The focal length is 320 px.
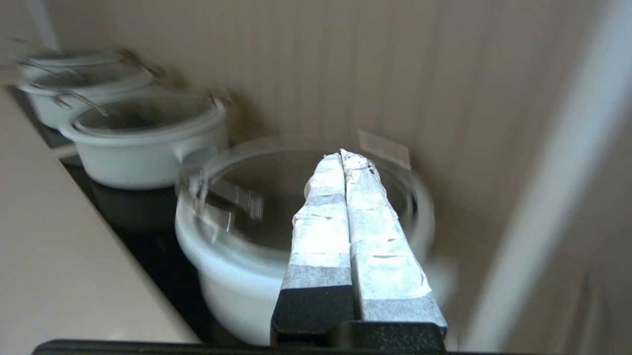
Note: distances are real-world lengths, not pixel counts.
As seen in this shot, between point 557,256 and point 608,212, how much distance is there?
0.299 ft

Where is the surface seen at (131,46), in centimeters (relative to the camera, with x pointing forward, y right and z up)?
(125.1, -74.3, 52.8)

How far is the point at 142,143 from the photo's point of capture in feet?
1.91

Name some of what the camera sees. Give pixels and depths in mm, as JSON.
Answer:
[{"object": "pot", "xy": [232, 276], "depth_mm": 323}]

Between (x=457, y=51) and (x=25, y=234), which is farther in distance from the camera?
(x=25, y=234)

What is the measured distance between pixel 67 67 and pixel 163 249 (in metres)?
0.94

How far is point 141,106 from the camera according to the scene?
2.649 ft

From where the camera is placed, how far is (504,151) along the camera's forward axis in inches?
17.42

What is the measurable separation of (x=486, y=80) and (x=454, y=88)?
45 millimetres

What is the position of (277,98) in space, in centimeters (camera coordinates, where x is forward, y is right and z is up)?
(75.9, -9.5, 19.2)

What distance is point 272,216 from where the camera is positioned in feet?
1.80

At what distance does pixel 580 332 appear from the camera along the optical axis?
0.39 m

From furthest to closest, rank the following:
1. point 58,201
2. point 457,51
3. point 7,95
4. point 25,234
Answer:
point 7,95
point 58,201
point 25,234
point 457,51

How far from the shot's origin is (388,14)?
0.50 meters

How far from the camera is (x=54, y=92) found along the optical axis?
800 mm

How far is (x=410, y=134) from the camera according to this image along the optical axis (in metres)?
0.54

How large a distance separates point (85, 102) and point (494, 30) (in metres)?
0.93
